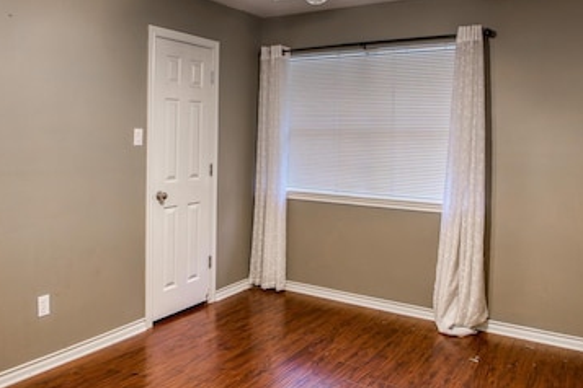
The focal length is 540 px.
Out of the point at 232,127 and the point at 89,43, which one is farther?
the point at 232,127

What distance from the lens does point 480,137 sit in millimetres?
3615

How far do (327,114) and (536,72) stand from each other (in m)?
1.58

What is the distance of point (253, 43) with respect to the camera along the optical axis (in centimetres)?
450

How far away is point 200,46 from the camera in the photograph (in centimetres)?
393

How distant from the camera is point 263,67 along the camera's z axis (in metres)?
4.48

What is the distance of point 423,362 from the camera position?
10.9ft

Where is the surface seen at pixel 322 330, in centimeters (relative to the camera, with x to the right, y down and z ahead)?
(21, 92, 381)

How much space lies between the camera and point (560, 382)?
3.13m

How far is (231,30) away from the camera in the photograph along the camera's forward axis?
422 centimetres

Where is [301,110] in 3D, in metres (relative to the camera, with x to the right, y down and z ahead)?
(0.08, -0.72, 4.48)

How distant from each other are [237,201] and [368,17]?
1.84 metres

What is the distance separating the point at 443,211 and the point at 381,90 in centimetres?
103

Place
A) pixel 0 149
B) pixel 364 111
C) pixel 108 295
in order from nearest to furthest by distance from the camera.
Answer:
1. pixel 0 149
2. pixel 108 295
3. pixel 364 111

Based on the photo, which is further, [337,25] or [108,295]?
[337,25]

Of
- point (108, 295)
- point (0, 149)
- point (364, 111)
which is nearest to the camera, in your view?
point (0, 149)

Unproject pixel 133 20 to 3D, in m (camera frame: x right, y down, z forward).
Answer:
(-1.04, -1.14, 3.38)

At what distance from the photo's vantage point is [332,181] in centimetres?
441

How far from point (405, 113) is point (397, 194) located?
0.62 metres

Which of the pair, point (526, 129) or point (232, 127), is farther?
point (232, 127)

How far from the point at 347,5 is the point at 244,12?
2.85ft

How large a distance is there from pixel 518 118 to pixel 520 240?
0.82 meters

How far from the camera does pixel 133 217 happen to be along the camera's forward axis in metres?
3.56
